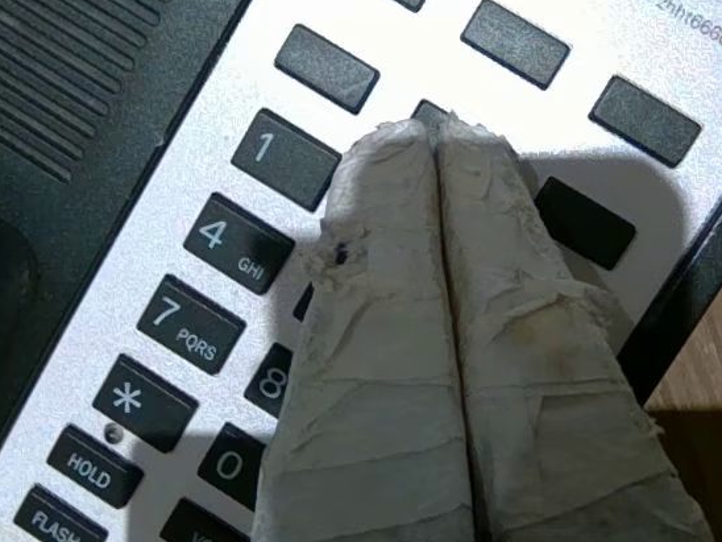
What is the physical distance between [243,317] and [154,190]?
0.077ft

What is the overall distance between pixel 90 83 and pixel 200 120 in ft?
0.057

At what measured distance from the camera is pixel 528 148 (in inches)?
4.81

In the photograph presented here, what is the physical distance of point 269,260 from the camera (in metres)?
0.128

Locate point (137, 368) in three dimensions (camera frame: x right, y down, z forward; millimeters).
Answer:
(-35, 15, 135)

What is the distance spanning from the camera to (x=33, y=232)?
13.2cm

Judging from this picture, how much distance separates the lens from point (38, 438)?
5.47 inches

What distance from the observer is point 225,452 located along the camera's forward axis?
0.444 feet

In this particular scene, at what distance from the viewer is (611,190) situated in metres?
0.123

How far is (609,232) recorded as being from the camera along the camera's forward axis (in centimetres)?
12.3

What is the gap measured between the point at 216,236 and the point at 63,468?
46 mm

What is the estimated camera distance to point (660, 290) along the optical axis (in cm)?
12.4

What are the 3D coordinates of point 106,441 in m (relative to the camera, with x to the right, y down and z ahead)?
(-0.041, 0.027, 0.138)

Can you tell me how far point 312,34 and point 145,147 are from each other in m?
0.031

